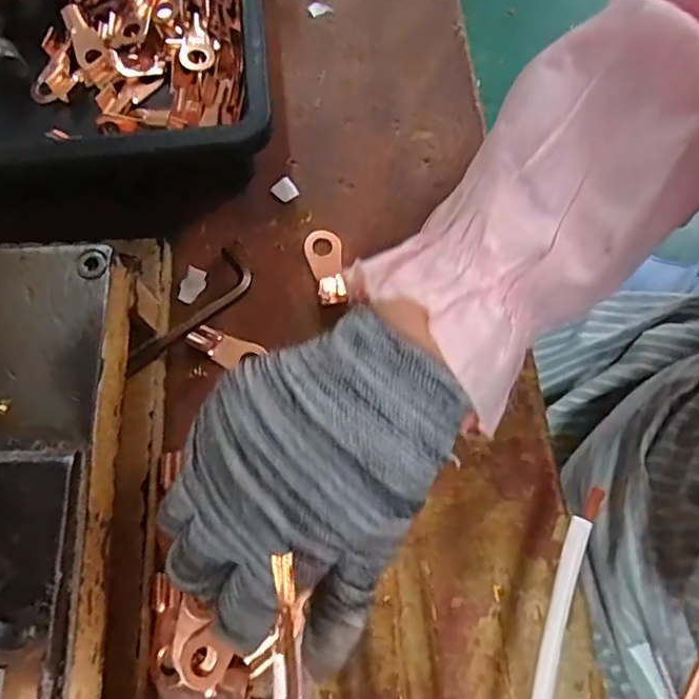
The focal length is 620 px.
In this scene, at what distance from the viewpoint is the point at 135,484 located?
0.273 m

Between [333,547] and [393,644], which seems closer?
[333,547]

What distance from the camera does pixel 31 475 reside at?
195mm

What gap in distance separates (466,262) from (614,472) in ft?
0.706

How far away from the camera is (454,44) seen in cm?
34.6

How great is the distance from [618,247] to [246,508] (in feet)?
0.526

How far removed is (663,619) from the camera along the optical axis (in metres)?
0.338

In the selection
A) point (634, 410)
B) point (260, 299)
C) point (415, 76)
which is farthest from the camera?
point (634, 410)

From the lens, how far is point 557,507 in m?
0.287

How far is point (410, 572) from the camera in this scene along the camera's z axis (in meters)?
0.282

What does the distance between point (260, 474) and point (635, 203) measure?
165mm

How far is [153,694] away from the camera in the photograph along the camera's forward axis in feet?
0.874

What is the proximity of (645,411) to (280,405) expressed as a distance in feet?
0.845

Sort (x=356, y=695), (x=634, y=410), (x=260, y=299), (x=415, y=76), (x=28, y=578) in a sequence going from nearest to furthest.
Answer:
(x=28, y=578), (x=356, y=695), (x=260, y=299), (x=415, y=76), (x=634, y=410)

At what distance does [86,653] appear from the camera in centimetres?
20.8

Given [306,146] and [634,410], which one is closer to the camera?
[306,146]

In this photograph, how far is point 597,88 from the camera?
23.3 centimetres

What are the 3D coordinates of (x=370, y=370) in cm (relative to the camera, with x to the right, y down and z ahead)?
(0.7, 0.6, 22.6)

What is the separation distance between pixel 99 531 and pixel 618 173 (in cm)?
22.5

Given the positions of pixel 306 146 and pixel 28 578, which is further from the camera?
pixel 306 146

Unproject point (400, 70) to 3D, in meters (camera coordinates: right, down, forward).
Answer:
(0.029, -0.162, 0.344)

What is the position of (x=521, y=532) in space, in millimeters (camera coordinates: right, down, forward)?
(75, 78, 286)

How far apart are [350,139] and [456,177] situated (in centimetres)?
6.2
